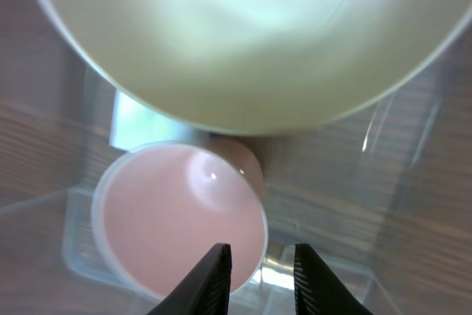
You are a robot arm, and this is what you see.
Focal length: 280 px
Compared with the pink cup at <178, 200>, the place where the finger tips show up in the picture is lower.
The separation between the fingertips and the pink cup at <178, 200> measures 4 in.
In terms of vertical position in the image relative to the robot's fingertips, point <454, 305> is further down.
